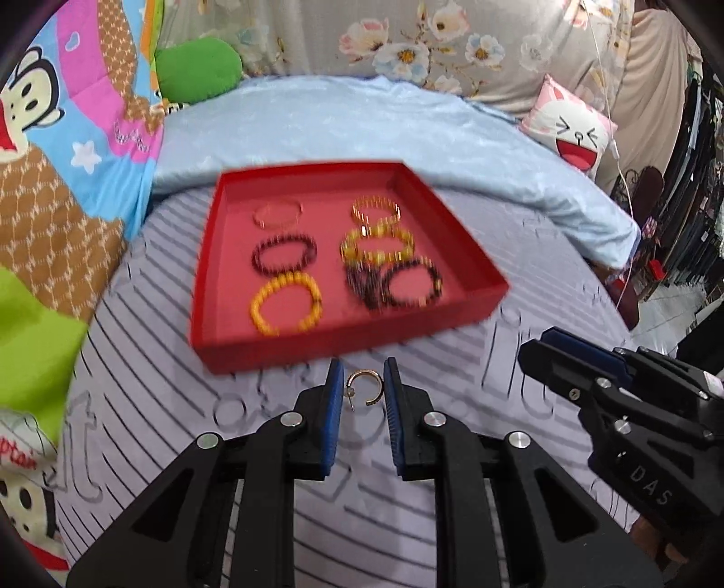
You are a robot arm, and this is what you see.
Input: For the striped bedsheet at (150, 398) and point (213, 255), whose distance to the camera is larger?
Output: Point (213, 255)
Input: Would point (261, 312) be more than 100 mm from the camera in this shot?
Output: Yes
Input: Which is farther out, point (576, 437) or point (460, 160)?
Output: Point (460, 160)
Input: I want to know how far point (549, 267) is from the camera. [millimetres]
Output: About 316 mm
